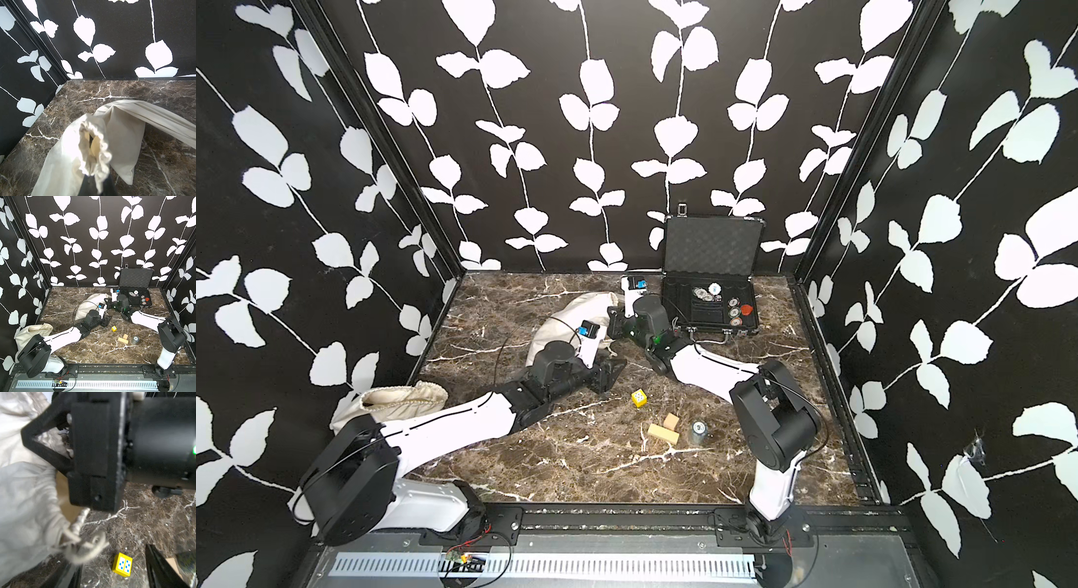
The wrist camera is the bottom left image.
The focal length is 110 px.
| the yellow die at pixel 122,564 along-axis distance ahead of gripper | 63 millimeters. |
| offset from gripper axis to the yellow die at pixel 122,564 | 16 millimeters right, then 132 millimeters down. |
